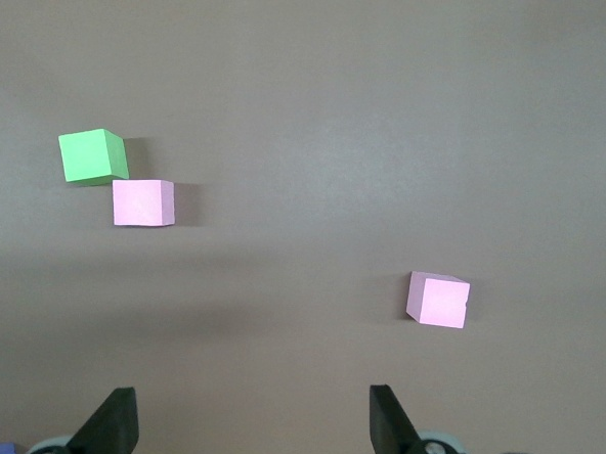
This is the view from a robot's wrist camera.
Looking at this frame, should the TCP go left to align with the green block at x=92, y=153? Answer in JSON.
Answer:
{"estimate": true}
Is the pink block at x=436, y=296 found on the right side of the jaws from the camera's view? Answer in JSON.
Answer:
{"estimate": true}
